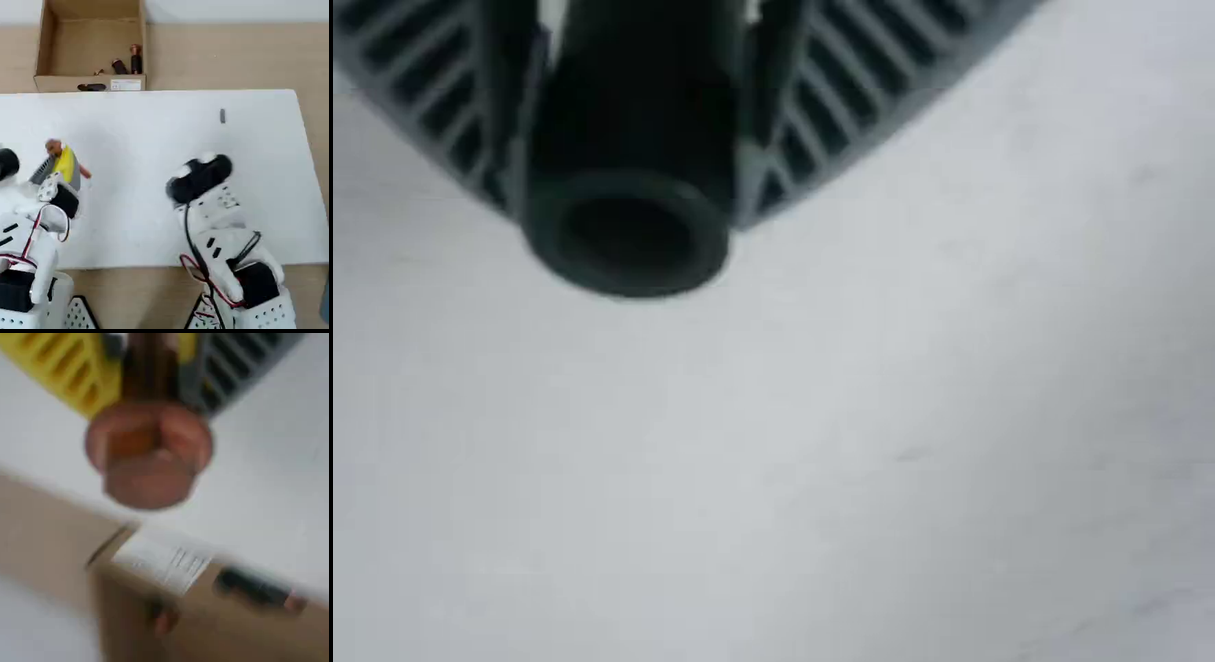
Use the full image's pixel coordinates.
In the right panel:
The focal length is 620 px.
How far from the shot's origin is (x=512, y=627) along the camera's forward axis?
0.652 ft

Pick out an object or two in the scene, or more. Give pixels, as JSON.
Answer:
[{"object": "black sleeve", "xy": [625, 207]}]

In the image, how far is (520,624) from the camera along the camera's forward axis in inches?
7.85

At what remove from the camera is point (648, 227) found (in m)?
0.071
